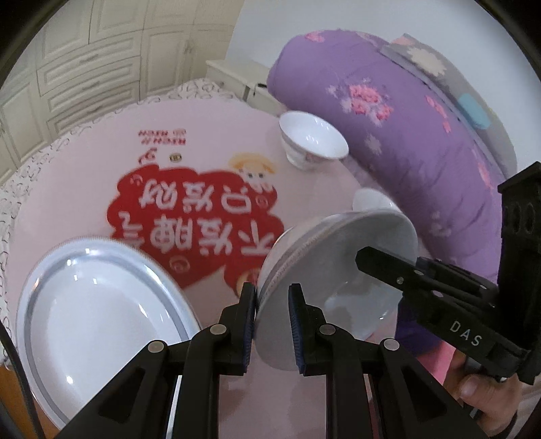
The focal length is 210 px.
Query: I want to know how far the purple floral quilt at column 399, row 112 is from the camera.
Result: From the viewpoint of this photo, the purple floral quilt at column 399, row 112 is 38.8 centimetres away.
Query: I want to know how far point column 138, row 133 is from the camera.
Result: From the viewpoint of this photo, point column 138, row 133 is 30.3 centimetres away.
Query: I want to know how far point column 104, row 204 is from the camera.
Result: From the viewpoint of this photo, point column 104, row 204 is 23.5 centimetres away.
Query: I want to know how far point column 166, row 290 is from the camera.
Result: From the viewpoint of this photo, point column 166, row 290 is 16.6 centimetres away.
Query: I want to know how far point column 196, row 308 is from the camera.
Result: From the viewpoint of this photo, point column 196, row 308 is 21.3 centimetres away.
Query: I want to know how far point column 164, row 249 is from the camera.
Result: From the viewpoint of this photo, point column 164, row 249 is 23.5 centimetres away.
